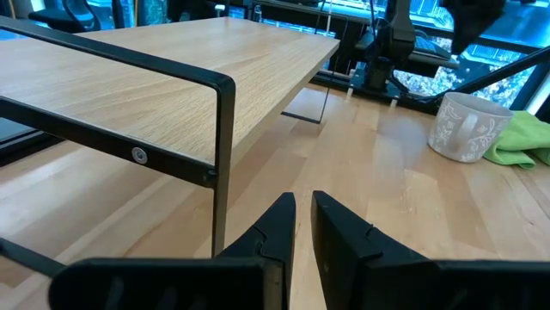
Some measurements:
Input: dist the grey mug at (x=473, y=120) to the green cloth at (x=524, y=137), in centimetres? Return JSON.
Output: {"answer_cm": 18.0}
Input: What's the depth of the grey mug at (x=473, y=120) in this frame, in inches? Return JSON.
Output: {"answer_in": 17.9}
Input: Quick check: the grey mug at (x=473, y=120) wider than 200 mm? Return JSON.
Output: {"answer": false}
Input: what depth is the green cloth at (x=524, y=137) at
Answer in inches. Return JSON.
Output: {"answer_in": 21.1}
